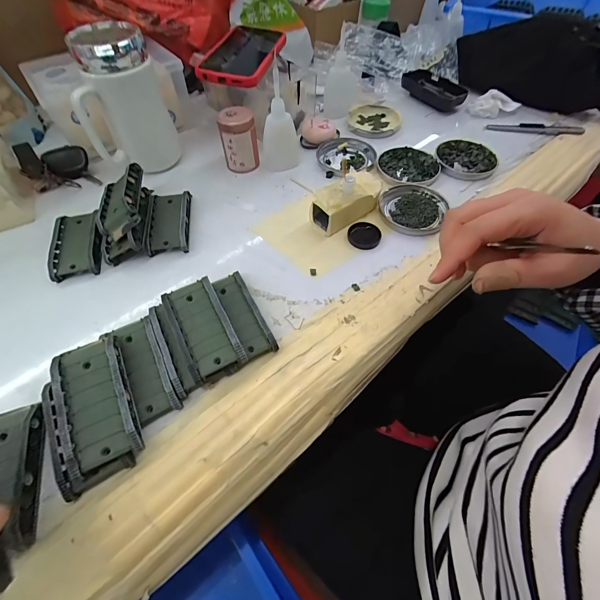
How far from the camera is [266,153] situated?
40.6cm

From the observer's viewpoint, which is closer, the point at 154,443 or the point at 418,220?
the point at 154,443

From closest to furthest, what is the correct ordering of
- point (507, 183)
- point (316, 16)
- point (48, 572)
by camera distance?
point (48, 572) → point (507, 183) → point (316, 16)

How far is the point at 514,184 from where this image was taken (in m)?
0.39

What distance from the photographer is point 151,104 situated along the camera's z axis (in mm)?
373

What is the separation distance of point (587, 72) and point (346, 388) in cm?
61.4

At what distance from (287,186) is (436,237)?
0.633ft

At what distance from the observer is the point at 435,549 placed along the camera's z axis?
0.30 meters

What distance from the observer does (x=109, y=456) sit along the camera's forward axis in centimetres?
21.1

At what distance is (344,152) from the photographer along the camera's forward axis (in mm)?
439

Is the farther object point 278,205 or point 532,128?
point 532,128

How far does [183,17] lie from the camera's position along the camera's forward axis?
1.507 ft

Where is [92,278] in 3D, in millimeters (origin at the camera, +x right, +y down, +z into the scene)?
(-216, -23, 326)

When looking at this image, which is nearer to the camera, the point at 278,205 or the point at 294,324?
the point at 294,324

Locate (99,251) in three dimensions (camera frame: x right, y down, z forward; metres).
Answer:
(-0.209, -0.051, 0.325)

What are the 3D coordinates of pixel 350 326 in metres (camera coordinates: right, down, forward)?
(0.046, 0.024, 0.285)

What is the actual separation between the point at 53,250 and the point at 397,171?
41.1cm

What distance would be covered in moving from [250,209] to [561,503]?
36.1 centimetres

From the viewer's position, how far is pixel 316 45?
59.2cm

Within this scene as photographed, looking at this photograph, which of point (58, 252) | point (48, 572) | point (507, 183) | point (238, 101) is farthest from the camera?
point (238, 101)

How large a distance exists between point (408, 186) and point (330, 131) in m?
0.14

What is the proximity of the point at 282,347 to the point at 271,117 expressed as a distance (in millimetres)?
268

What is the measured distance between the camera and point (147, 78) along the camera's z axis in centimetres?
34.5
